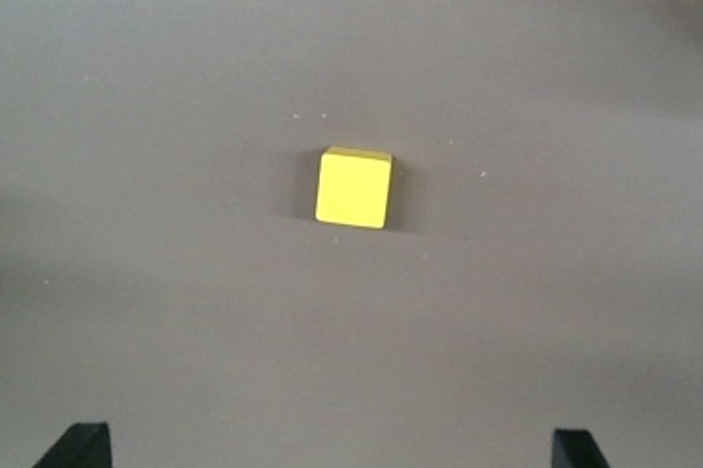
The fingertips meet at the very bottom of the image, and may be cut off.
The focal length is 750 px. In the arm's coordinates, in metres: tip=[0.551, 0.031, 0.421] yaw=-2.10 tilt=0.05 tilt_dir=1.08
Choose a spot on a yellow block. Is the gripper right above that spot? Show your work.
Yellow block: at (355, 176)
Going straight down, the gripper lands at: (396, 186)
Error right in the image: about -0.028 m
Error up in the image: about 0.014 m
Image right, in the arm's axes = (cos(yaw), sin(yaw)) = (cos(-2.10), sin(-2.10)) = (-0.505, -0.863)
Image up, in the arm's axes = (-sin(yaw), cos(yaw)) = (0.863, -0.505)
Move = error right * image right + error up * image up = -0.028 * (-0.505, -0.863) + 0.014 * (0.863, -0.505) = (0.026, 0.017) m
Target = tip + move = (0.551, 0.031) + (0.026, 0.017) = (0.577, 0.048) m
Length of the move = sqrt(0.026^2 + 0.017^2) = 0.031 m
Lined up (within 0.02 m)? 0.031 >= 0.02, so no
